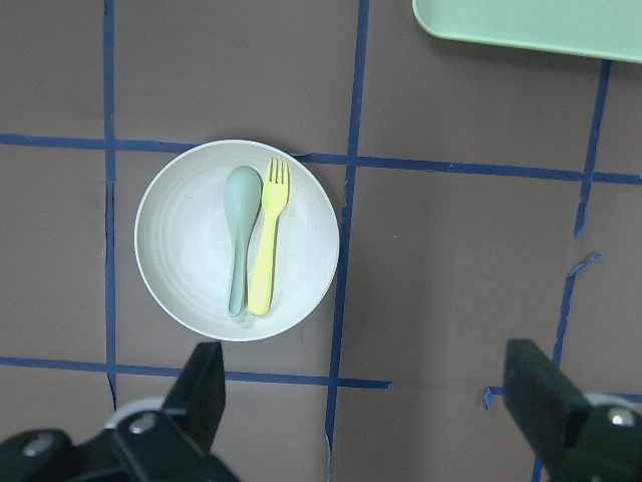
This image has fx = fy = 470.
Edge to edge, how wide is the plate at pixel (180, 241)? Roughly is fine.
20 cm
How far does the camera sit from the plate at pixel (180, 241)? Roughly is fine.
48 cm
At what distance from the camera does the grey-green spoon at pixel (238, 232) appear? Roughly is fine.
47 cm
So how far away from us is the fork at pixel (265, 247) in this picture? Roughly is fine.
47 cm
